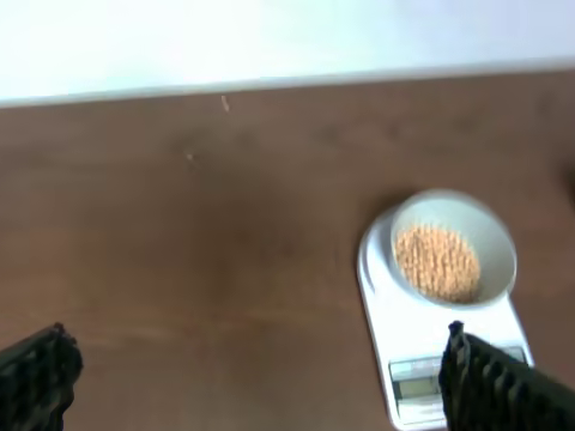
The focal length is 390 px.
Between the spot at x=16, y=216 and the spot at x=540, y=180, what's closest to the camera?

The spot at x=16, y=216.

Estimate the distance between the camera and the spot at x=282, y=156.

52.2 cm.

What's the z-distance of the spot at x=168, y=326 from the camera?

40.4 cm.

please estimate depth for the spot at x=268, y=43

51.6 cm.

How much extra depth does the spot at x=30, y=164 have over the spot at x=434, y=372?

9.8 cm.

Straight-line distance, the spot at x=16, y=216 to the spot at x=268, y=43?

38.7 cm.

